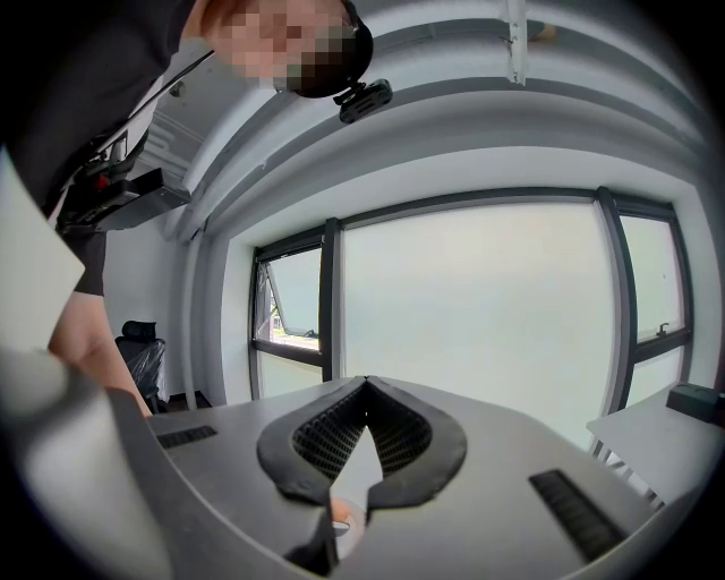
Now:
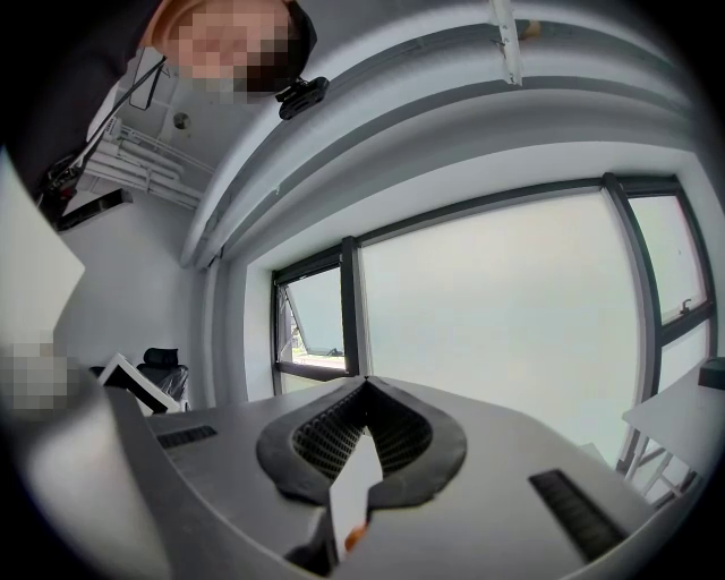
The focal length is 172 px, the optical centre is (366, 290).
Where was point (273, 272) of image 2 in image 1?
[255, 248]
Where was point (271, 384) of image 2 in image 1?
[246, 362]
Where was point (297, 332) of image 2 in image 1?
[275, 311]
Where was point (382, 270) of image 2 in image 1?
[363, 255]
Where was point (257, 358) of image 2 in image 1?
[234, 335]
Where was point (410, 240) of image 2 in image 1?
[395, 228]
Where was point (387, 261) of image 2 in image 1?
[370, 246]
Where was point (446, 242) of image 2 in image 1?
[430, 234]
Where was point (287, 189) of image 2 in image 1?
[274, 165]
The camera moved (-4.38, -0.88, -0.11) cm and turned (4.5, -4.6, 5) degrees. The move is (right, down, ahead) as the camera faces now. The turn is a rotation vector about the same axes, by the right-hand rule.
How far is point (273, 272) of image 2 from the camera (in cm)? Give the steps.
Match in image 1: (255, 248)
Lens distortion: too large to triangulate
Depth by eye ≈ 148.7 cm
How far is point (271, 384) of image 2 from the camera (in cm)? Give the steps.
Match in image 1: (246, 362)
Lens distortion: too large to triangulate
Depth by eye ≈ 125.8 cm
